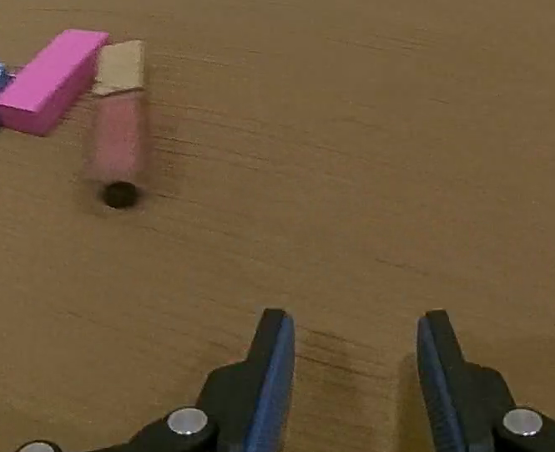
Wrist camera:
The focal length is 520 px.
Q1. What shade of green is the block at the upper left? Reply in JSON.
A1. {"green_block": null, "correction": "The block at the upper left is bright pink, not green."}

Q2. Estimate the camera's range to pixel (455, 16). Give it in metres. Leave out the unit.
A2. 0.240

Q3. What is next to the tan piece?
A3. A bright pink block is next to the tan piece, on its left.

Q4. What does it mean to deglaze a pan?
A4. Loosening browned bits with liquid

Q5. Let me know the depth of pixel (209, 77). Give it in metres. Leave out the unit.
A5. 0.217

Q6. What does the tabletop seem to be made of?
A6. It seems to be made of wood, or a wood-look material.

